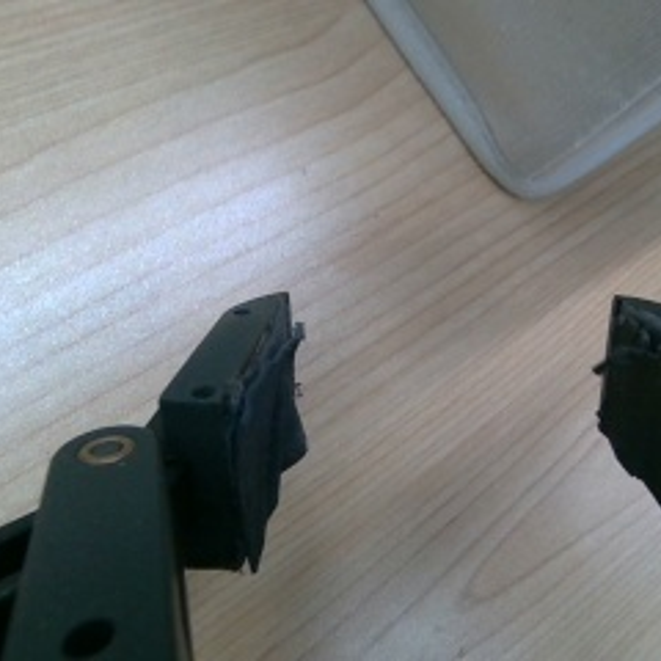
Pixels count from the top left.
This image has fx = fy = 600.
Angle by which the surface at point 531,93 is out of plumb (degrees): 4 deg
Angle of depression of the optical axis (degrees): 73 deg
